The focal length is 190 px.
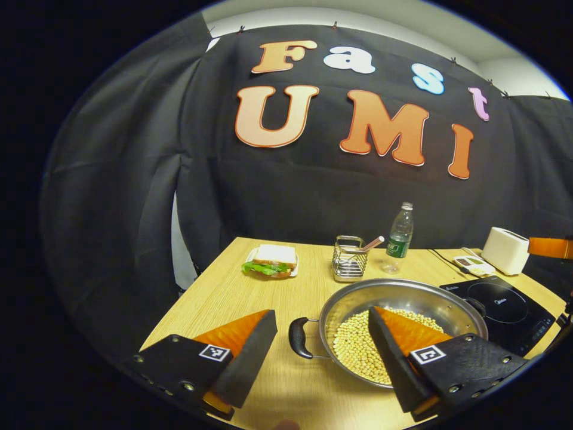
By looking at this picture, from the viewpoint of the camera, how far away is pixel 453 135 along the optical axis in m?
0.525

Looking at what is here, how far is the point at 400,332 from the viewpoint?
83mm

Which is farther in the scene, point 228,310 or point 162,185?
point 162,185

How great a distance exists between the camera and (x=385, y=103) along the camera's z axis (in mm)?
542

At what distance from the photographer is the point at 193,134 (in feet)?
2.098

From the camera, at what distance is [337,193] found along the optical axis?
690 millimetres

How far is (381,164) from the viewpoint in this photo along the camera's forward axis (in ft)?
2.069

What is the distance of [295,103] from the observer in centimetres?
58.9

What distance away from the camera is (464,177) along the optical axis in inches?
22.80

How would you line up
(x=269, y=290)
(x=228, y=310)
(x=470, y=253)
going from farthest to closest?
(x=470, y=253)
(x=269, y=290)
(x=228, y=310)

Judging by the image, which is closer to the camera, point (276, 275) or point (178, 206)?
point (276, 275)

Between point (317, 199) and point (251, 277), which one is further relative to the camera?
point (317, 199)

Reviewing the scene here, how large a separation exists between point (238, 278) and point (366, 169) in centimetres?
59.2

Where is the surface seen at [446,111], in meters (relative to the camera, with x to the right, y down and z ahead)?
(0.664, -0.535, 0.493)

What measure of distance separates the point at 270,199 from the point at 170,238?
454 mm

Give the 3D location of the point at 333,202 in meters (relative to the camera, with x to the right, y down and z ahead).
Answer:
(0.178, -0.056, 0.702)

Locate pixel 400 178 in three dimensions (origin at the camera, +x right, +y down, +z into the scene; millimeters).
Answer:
(440, -166, 637)

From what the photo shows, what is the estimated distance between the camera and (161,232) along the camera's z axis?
627 mm

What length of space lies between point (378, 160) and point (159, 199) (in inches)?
33.14

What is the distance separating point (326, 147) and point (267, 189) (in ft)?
0.911

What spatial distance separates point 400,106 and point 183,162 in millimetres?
891

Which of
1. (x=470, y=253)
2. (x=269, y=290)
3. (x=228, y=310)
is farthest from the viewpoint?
(x=470, y=253)

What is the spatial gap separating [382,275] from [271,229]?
1.532 ft
